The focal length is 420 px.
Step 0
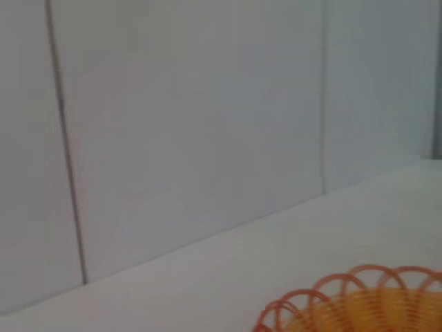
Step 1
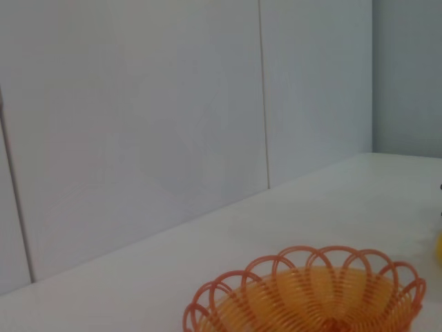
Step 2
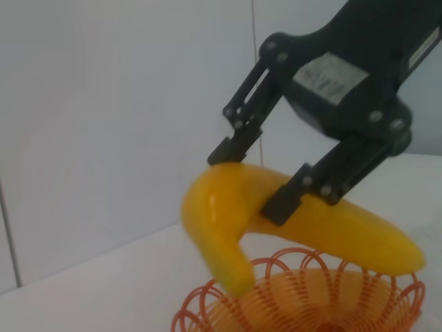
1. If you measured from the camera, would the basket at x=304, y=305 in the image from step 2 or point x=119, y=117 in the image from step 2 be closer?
the basket at x=304, y=305 in the image from step 2
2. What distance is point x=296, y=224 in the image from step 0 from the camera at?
around 55.5 cm
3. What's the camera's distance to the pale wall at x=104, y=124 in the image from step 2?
around 46.5 cm
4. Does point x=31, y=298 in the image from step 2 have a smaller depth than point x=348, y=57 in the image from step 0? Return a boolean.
true
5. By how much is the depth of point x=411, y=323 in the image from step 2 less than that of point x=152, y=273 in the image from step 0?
18.8 cm
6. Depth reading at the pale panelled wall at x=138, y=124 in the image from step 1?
around 50.0 cm
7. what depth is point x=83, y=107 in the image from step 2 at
around 44.5 cm
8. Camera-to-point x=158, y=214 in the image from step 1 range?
around 54.0 cm
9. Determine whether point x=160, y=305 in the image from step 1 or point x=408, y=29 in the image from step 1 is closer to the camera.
point x=160, y=305 in the image from step 1
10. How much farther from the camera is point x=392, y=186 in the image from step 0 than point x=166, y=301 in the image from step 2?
32.0 cm
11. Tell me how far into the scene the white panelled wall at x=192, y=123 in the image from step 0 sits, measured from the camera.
around 48.0 cm
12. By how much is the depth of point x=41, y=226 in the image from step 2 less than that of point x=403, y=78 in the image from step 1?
44.5 cm
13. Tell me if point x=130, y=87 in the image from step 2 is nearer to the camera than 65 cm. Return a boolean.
true
